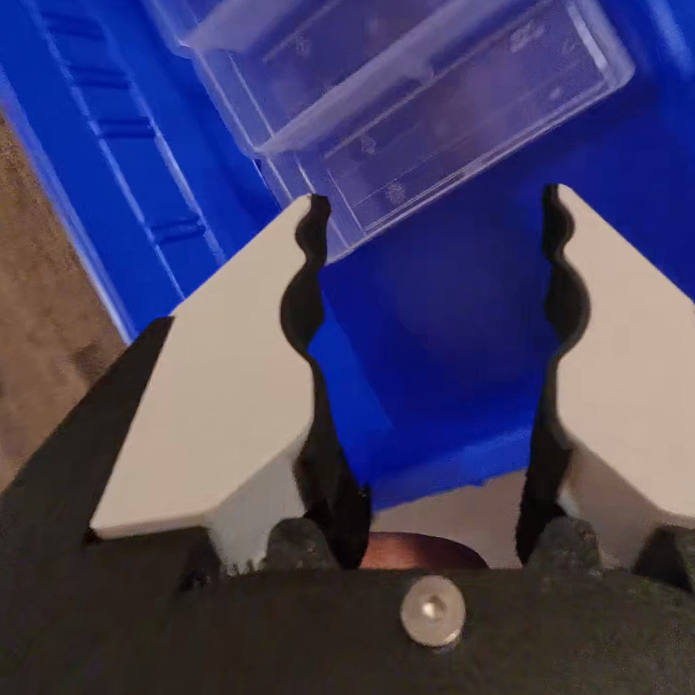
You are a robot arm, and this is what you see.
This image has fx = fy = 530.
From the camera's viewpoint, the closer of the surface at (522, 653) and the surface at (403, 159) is the surface at (522, 653).
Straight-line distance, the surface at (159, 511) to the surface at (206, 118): 22.9 cm.
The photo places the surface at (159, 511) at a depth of 7.2 cm.
